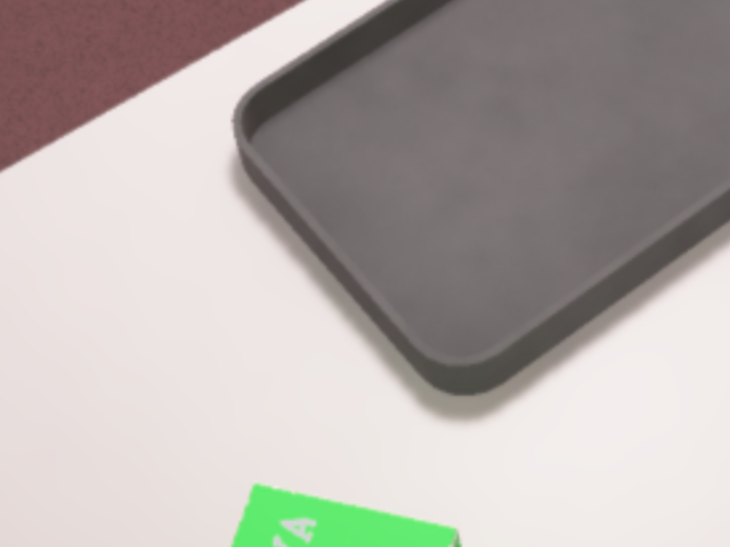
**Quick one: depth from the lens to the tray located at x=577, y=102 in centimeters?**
approximately 106.4 centimeters

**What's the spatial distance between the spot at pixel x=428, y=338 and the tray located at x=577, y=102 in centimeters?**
approximately 14.5 centimeters

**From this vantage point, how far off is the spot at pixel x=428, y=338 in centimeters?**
approximately 100.7 centimeters

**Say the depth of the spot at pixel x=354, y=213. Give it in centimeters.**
approximately 104.7 centimeters

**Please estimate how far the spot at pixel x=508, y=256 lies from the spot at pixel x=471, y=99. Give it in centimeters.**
approximately 9.1 centimeters

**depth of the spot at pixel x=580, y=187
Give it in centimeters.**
approximately 103.9 centimeters

